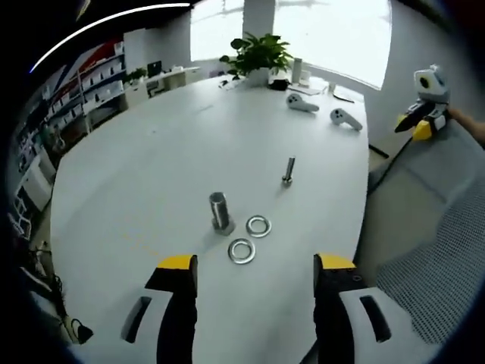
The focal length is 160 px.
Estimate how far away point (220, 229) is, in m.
0.211
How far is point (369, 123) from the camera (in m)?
1.760
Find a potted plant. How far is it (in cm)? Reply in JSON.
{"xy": [263, 54], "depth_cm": 66.4}
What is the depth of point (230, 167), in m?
0.313
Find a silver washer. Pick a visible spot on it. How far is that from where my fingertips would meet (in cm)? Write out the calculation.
Where the fingertips would meet: at (249, 246), depth ≈ 12.4 cm
Silver washer: at (239, 242), depth ≈ 21.1 cm
Forward = object depth - fingertip depth = 21.1 - 12.4 = 8.7 cm
Right of the fingertips ≈ -1.5 cm
Down from the fingertips ≈ 2.9 cm
Total distance = √(forward² + right² + down²) = √(8.7² + (-1.5)² + 2.9²) = 9.3 cm
